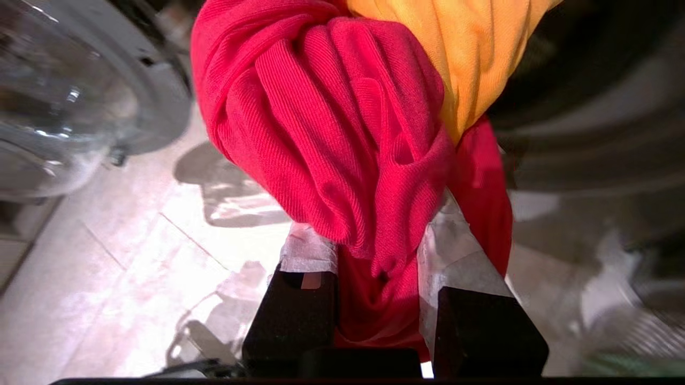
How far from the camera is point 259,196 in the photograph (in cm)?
93.4

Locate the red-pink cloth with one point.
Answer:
[332,123]

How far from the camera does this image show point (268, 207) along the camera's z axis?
914 millimetres

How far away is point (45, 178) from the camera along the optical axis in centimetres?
46.9

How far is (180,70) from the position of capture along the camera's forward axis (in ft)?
1.558

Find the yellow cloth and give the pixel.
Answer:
(471, 48)
